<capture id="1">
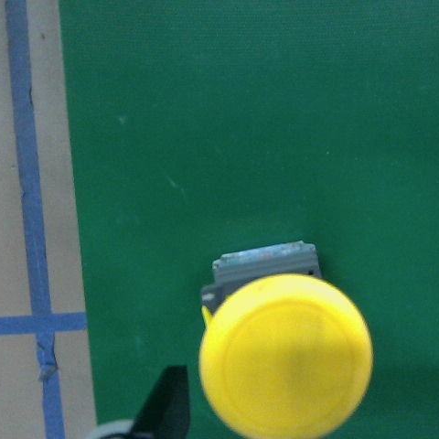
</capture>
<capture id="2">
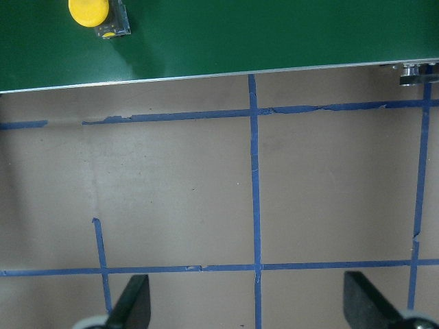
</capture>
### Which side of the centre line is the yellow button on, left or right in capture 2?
left

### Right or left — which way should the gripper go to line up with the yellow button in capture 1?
left

